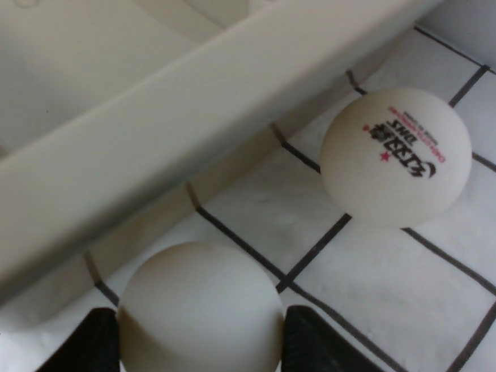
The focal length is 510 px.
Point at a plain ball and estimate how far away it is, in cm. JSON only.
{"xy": [397, 143], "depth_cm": 13.2}
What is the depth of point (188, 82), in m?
0.069
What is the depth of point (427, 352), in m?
0.142
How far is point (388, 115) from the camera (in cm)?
13.5
